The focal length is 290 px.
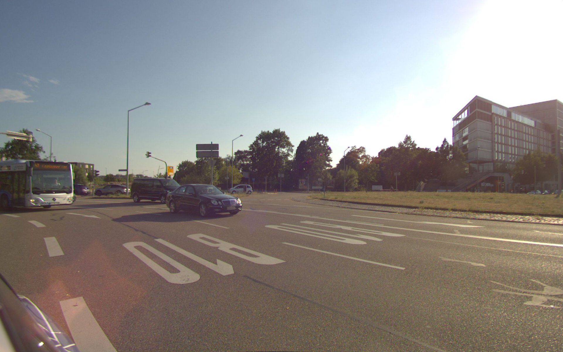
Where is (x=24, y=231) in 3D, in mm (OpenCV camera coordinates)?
(-8402, 1812, 9745)

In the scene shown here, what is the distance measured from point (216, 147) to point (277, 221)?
646 inches

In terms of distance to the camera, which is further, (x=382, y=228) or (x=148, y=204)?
(x=148, y=204)

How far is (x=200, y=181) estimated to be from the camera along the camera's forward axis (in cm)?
5765

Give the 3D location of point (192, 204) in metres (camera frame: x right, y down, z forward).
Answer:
(-3.88, 1.32, 13.45)

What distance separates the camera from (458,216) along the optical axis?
11.9 m

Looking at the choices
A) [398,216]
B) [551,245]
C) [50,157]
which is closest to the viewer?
[551,245]

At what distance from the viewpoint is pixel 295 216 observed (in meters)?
13.2

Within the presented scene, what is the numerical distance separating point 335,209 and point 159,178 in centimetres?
4592

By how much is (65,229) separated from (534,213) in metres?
17.7

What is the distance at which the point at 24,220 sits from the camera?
13120mm

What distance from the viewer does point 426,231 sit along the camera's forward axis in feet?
29.1

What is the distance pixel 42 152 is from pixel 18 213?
45.9 metres

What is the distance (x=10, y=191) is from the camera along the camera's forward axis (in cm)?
1761

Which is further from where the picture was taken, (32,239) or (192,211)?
(192,211)

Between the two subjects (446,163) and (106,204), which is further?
(446,163)

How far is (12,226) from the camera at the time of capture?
36.5ft

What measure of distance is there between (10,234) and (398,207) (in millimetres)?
16366

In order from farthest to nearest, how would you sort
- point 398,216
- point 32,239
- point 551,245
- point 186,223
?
point 398,216, point 186,223, point 32,239, point 551,245

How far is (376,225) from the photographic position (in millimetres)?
10114

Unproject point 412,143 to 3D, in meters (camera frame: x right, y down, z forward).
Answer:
(31.58, -7.07, 68.41)

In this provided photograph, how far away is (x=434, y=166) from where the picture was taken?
65.9m

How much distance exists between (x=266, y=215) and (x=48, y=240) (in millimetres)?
8043
